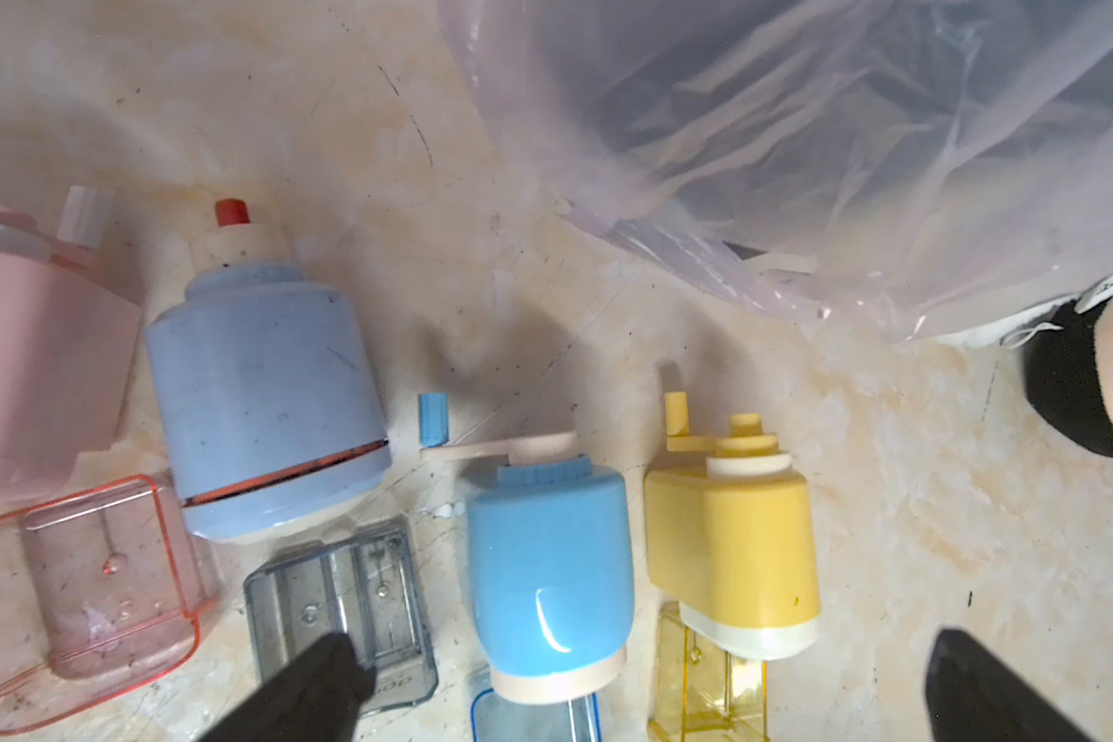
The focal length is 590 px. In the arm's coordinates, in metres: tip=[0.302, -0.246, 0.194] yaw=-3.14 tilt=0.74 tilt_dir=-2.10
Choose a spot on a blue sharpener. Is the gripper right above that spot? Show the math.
Blue sharpener: pixel (548, 573)
Going straight down, the gripper lands at: (500, 544)
Offset right in the picture ≈ 0.015 m
Offset up in the picture ≈ -0.008 m
Picture right, in the arm's axes = (cos(yaw), sin(yaw)) = (cos(-3.14), sin(-3.14)) = (-1.000, -0.002)
Picture up, in the arm's axes = (-sin(yaw), cos(yaw)) = (0.002, -1.000)
Move = offset right × picture right + offset up × picture up = 0.015 × (-1.000, -0.002) + (-0.008) × (0.002, -1.000) = (-0.015, 0.008) m
Target = tip + move = (0.302, -0.246) + (-0.015, 0.008) = (0.287, -0.238) m
Distance to move = √((-0.015)² + 0.008²) = 0.017 m
Lined up (within 0.02 m)? 0.017 < 0.02, so yes
